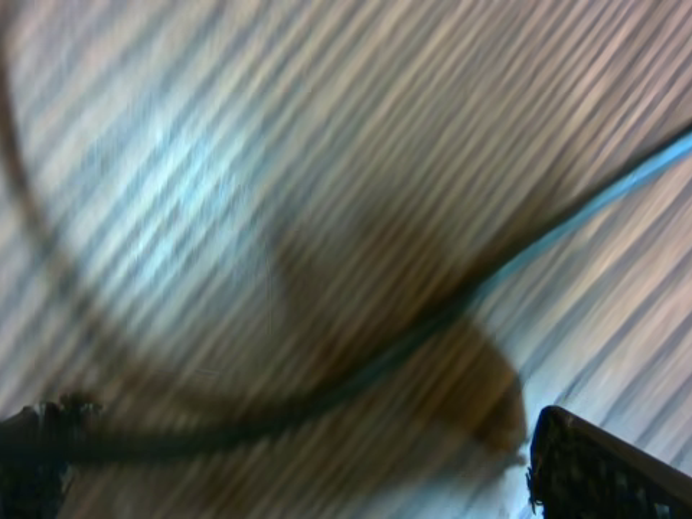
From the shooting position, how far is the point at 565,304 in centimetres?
10.6

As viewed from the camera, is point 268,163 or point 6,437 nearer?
point 6,437

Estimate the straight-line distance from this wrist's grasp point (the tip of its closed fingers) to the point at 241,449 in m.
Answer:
0.02

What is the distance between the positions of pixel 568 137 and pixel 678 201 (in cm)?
2.8

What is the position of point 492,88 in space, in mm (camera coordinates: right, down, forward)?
(31, -36, 101)

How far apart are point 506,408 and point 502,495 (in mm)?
20

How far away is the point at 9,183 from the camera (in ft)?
0.30

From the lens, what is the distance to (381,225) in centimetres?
10.1

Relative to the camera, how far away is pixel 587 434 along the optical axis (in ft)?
0.27

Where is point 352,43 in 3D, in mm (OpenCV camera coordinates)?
(1, -45, 97)

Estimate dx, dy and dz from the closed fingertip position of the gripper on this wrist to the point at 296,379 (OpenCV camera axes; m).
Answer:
(-0.003, -0.008, 0.007)

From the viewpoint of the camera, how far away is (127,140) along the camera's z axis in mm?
94

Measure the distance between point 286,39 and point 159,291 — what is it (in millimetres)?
59

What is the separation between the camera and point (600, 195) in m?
0.10

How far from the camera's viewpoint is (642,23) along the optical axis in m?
0.10

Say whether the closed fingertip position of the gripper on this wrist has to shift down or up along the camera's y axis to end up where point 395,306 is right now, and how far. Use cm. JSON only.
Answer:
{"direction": "up", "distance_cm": 2.4}

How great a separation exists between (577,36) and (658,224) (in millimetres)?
44

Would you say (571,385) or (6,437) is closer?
(6,437)

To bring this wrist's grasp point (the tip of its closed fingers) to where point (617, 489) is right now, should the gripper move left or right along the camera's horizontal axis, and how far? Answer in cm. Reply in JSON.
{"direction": "right", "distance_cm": 5.0}

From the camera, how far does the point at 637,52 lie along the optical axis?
0.10m

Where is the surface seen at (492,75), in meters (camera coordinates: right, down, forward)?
(0.031, -0.039, 0.101)

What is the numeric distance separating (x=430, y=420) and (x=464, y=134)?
0.06m

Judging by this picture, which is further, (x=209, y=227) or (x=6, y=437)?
(x=209, y=227)

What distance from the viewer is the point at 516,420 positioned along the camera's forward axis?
0.11 meters
